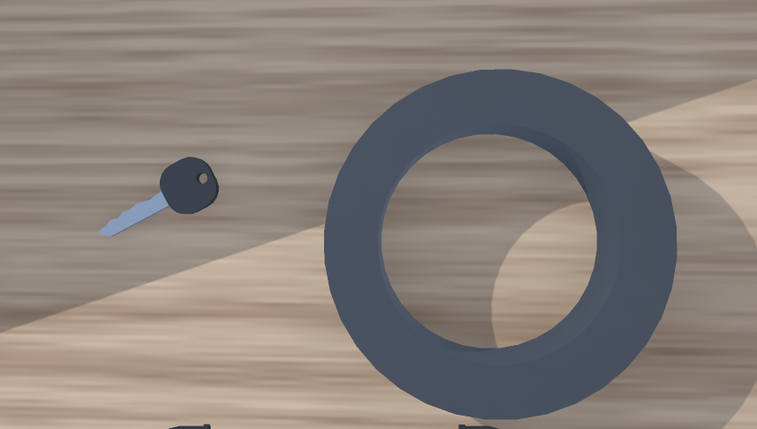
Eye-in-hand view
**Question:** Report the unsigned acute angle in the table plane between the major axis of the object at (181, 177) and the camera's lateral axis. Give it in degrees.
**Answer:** 28 degrees

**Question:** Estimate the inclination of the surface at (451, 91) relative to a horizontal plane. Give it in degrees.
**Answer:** 0 degrees

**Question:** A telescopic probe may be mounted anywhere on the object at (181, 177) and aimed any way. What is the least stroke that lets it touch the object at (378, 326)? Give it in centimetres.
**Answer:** 4.3cm

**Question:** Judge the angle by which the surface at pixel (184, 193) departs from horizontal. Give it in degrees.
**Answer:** 0 degrees

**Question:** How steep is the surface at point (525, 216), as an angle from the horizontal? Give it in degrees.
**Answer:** 0 degrees

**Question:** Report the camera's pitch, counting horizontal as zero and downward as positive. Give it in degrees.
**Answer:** 87 degrees

